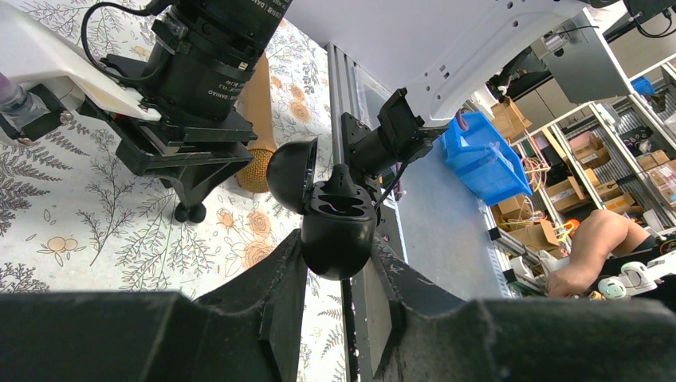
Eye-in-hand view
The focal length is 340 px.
the black charging case @ 338,227 distance to camera (cm)	10.2
the point at 274,65 depth from viewpoint (cm)	53.0
the point at 210,332 z distance from camera (cm)	4.5
viewer distance to the point at 281,90 (cm)	51.3
nearest pick (the point at 98,100, the point at 99,212)	point at 98,100
